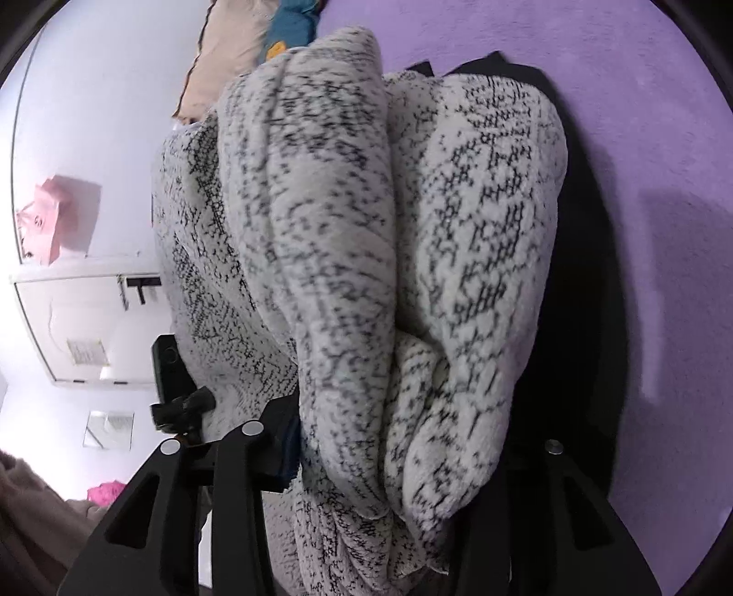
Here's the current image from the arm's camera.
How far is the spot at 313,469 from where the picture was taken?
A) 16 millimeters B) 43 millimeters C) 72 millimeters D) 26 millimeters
C)

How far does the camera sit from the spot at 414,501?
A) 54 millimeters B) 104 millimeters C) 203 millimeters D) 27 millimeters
A)

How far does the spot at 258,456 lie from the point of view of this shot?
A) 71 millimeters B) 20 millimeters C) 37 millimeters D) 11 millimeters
A)

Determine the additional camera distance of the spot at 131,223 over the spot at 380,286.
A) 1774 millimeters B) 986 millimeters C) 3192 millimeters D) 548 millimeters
B)

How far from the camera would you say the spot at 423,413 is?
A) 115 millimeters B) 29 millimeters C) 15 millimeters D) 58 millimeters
D)

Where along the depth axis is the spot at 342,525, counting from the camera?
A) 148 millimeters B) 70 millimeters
B)

